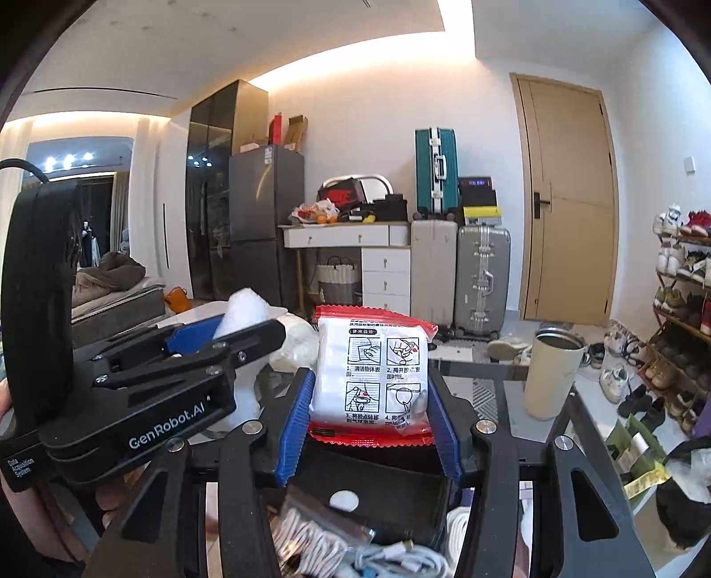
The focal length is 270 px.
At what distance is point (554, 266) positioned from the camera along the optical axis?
178.2 cm

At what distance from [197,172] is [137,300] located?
164.9cm

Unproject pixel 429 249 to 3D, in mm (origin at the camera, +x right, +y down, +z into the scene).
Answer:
(377, -370, 1650)

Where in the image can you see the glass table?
[498,383]

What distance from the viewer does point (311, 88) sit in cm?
194.4

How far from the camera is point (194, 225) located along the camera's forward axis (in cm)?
231.5

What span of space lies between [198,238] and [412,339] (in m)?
2.933

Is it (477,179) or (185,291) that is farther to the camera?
(185,291)

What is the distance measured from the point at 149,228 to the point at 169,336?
3.548 meters

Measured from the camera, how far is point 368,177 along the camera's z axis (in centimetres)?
201.8

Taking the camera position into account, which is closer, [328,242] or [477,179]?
[477,179]

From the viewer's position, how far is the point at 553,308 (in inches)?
73.71

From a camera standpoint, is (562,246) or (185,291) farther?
(185,291)

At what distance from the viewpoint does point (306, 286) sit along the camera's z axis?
2259mm

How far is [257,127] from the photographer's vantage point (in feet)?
6.821

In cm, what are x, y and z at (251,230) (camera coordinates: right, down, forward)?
(-93.0, -62.1, 197.3)

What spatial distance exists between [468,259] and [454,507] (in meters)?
1.542

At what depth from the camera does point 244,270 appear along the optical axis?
211.5 cm

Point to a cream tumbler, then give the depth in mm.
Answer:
(551,374), 301 mm

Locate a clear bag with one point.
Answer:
(320, 538)
